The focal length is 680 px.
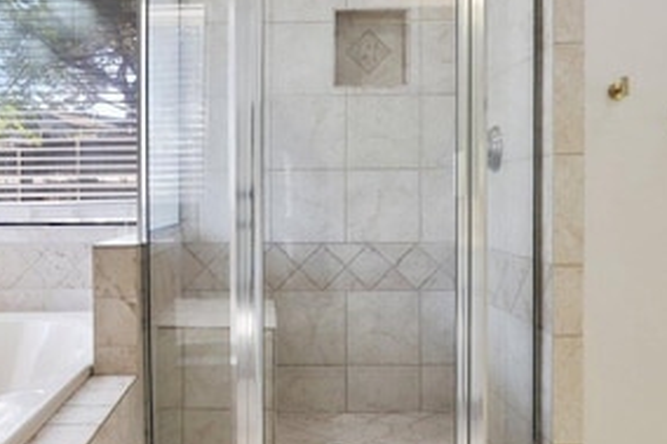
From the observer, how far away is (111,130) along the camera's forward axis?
2710mm

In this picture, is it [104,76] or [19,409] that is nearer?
[19,409]

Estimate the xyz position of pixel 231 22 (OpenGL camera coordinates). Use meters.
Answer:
(-0.28, 0.54, -1.78)

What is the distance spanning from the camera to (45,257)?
266 cm

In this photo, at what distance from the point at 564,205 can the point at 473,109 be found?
0.41 m

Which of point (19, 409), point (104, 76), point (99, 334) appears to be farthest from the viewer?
point (104, 76)

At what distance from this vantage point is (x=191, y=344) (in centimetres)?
196

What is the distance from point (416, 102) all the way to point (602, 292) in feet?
2.49

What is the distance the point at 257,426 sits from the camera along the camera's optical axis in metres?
1.84

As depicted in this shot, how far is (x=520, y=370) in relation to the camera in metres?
2.15

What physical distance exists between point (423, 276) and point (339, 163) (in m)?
0.44

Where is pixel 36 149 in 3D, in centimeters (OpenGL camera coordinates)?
(-125, 31, -267)

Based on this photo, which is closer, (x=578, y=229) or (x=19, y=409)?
(x=19, y=409)

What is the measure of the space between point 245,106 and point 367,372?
1030mm

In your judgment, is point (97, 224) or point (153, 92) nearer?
point (153, 92)

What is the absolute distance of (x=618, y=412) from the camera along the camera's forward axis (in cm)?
212

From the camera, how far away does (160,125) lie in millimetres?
2026

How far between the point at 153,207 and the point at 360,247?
677 millimetres

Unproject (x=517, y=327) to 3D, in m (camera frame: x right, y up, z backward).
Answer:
(0.52, -0.31, -2.13)

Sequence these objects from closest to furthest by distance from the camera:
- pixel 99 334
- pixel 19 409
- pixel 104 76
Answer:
pixel 19 409
pixel 99 334
pixel 104 76

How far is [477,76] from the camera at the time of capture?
6.24 feet

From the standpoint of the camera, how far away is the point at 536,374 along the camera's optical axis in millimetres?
2169

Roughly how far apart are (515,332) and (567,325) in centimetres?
14
